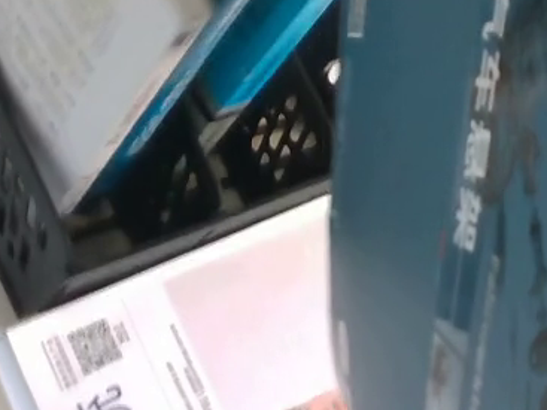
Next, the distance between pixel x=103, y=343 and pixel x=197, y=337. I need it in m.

0.051 meters

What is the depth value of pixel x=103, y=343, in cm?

46.6 centimeters

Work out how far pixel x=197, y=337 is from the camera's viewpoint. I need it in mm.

490 millimeters

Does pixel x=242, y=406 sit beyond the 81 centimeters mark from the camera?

Nope

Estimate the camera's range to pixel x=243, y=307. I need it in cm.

50.8 centimeters

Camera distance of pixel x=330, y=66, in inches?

21.0 inches

